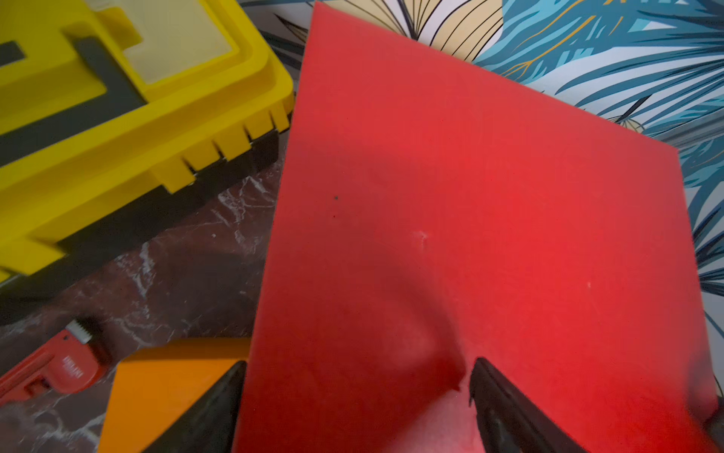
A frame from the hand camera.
If the photo were mistakenly rotated 180 degrees and then flipped left-to-right, which side of centre would the yellow plastic toolbox located at (137,118) be on, left or right?
left
Suppose the picture is rotated 270 degrees counterclockwise. Is the yellow plastic toolbox located at (137,118) then in the bottom or top half?
top
